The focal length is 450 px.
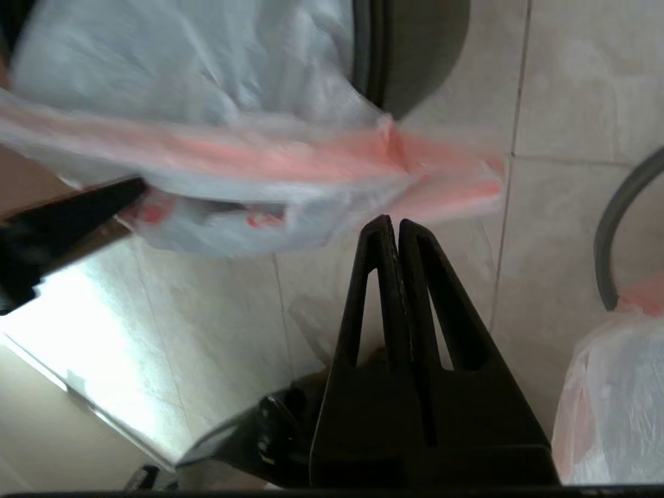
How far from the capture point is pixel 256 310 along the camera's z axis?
716 millimetres

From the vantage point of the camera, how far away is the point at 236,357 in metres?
0.803

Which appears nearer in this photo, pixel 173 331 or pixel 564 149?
pixel 564 149

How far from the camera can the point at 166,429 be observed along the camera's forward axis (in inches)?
42.43

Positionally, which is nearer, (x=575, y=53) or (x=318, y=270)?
(x=575, y=53)

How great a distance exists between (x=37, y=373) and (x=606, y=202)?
4.810 feet

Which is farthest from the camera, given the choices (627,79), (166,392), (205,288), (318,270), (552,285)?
(166,392)

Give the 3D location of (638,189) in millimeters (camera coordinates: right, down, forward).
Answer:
(263, -51, 361)

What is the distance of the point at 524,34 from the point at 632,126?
120 millimetres

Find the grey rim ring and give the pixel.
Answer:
[638,180]

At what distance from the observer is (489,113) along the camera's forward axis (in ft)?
1.343

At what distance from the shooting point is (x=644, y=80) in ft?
1.111

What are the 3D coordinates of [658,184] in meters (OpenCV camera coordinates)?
(0.285, -0.056, 0.365)

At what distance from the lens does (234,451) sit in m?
0.457

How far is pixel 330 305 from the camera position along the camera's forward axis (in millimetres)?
625

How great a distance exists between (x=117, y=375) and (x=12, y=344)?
19.08 inches

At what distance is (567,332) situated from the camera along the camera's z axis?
0.470m
